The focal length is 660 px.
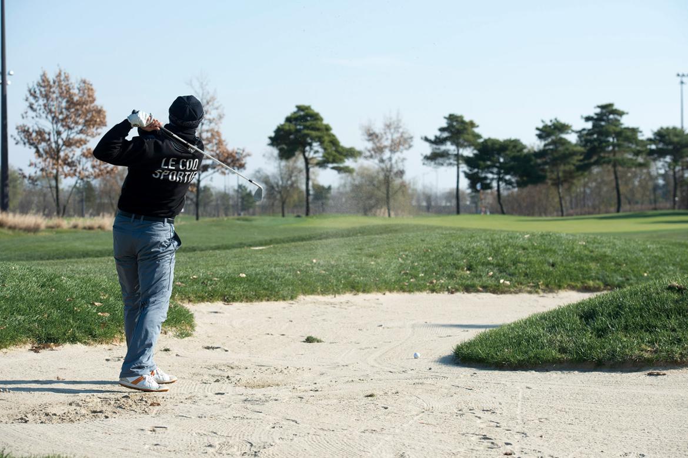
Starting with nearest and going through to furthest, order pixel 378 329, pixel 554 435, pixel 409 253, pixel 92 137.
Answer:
pixel 554 435 → pixel 378 329 → pixel 409 253 → pixel 92 137

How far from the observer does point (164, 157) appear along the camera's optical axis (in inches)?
202

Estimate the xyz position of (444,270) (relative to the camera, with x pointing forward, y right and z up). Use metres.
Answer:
(13.77, 2.10, -0.86)

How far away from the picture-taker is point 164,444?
3.97m

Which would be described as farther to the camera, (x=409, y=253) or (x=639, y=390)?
(x=409, y=253)

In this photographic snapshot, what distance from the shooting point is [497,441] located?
13.3 feet

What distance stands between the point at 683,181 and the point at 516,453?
206ft

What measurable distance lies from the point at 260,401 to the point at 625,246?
13.2 metres

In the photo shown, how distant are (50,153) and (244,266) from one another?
30.0 meters

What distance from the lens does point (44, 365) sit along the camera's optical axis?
244 inches

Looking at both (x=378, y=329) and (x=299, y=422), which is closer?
(x=299, y=422)

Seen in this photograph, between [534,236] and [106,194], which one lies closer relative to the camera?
[534,236]

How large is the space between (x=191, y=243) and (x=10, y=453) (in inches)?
824

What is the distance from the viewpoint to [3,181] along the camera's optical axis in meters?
31.8

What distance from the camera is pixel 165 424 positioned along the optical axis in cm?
441

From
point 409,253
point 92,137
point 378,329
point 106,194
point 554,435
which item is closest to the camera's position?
point 554,435

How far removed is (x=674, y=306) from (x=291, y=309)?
5.42 m

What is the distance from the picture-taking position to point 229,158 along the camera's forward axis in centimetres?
4666

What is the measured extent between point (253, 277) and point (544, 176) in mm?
60056

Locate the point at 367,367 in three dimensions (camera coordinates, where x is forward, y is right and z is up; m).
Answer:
(6.85, 0.25, -1.44)

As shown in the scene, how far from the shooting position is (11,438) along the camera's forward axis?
3980 mm

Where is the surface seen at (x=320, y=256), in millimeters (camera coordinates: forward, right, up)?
(15961, -577, -656)

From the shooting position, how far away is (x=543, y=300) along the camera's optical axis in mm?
11992
